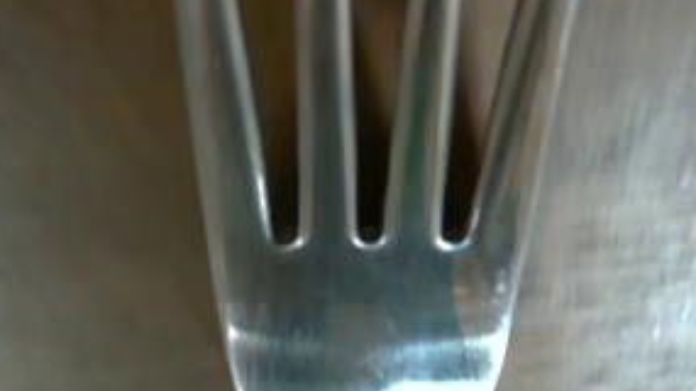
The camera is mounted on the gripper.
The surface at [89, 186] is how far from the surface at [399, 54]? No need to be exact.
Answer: About 1 in apart.
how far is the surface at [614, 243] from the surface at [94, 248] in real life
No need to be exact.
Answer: About 2 in apart.
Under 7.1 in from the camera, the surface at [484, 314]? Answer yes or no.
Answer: Yes
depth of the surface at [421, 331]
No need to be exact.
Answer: About 3 in.
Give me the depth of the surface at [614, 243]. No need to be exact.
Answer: Somewhere near 3 in.
